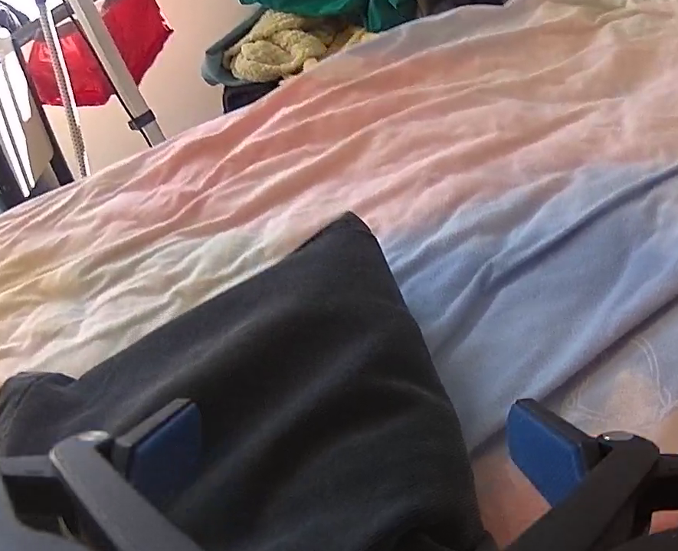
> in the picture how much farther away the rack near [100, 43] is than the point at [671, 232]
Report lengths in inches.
31.4 inches
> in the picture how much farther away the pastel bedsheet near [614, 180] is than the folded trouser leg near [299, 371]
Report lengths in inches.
5.0 inches
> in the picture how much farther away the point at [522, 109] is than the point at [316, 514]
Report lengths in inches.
11.8 inches
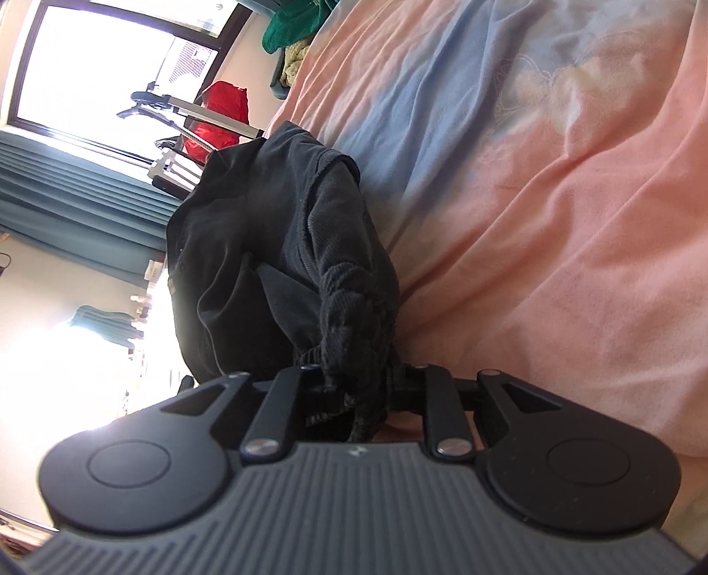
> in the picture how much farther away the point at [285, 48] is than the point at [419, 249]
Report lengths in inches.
41.7 inches
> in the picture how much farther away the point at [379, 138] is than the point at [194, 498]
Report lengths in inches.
11.3 inches
